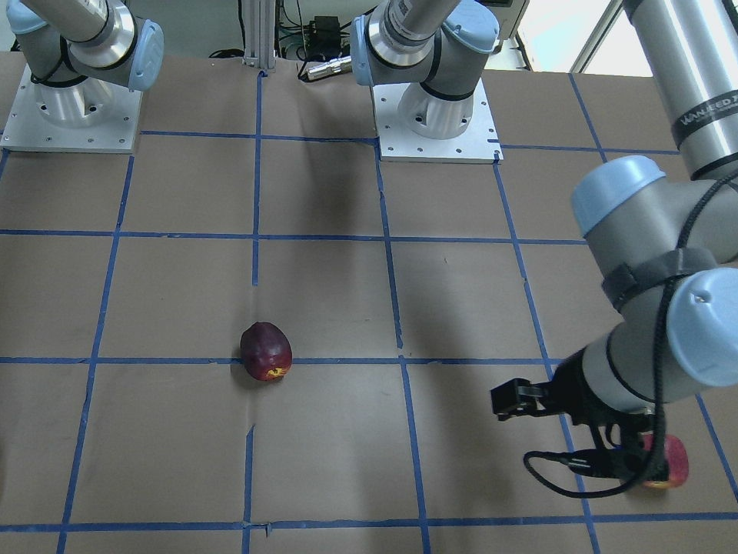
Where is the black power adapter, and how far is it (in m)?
(324, 36), 2.232 m
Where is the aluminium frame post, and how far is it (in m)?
(259, 15), 1.086 m
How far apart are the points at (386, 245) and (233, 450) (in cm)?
45.1
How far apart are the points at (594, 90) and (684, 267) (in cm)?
99.7
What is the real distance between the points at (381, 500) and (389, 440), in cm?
8.6
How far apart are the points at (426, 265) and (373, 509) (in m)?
0.42
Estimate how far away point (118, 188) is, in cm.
100.9
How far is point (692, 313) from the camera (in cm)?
37.5
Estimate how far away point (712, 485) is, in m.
0.79
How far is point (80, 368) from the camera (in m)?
0.83
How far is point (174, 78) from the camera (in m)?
1.16
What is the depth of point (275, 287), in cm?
92.0
